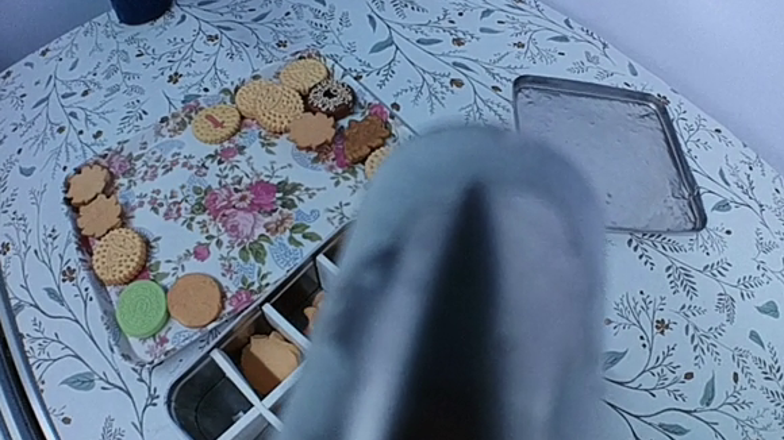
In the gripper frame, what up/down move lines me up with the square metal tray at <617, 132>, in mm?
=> Down: 59mm.
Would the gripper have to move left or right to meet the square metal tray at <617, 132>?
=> Right.
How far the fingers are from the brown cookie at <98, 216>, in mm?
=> Approx. 353mm.
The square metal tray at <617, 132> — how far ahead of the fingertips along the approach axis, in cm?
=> Approx. 36.6cm.
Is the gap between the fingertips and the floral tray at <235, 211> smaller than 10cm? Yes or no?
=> No.
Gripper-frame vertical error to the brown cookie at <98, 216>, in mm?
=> Down: 71mm.
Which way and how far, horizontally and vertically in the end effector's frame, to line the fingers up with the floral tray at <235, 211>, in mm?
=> Left: 159mm; down: 82mm.
